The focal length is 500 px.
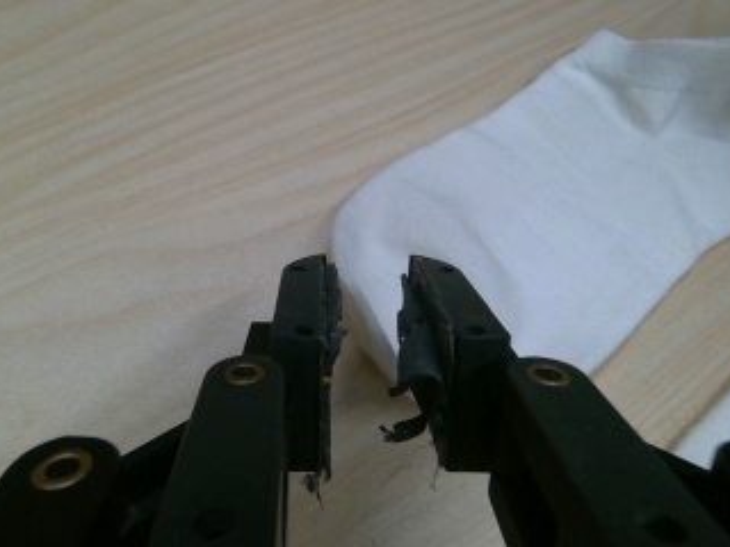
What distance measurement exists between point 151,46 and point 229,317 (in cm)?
10.4

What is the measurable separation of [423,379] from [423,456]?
0.168ft

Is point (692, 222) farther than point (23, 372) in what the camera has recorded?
Yes

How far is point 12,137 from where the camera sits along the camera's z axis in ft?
0.456

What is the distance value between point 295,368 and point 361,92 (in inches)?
5.02

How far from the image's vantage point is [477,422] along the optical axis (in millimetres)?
76

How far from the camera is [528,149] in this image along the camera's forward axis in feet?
0.561

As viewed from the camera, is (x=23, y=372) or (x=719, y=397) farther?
(x=719, y=397)

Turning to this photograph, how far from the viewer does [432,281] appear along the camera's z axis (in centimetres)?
9.1

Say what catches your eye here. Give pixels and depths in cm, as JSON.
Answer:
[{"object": "sock", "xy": [582, 217], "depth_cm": 16.1}]

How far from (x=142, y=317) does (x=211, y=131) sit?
6.5 cm

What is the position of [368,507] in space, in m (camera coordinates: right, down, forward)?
(0.001, 0.054, 0.115)

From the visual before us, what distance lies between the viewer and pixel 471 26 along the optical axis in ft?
0.658

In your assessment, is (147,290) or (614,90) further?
(614,90)

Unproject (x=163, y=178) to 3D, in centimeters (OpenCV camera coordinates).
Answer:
(-6.0, -2.8, 14.3)

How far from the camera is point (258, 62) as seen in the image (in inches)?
6.73

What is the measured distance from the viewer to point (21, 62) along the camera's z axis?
0.497 feet

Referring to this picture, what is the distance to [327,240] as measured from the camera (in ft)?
0.458
